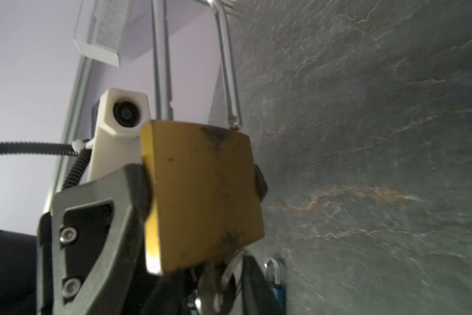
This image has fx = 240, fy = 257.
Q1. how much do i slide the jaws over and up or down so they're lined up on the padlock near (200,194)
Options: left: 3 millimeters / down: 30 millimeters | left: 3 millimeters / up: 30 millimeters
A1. left: 3 millimeters / up: 30 millimeters

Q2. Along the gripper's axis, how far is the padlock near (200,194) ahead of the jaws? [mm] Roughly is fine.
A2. 6 millimeters

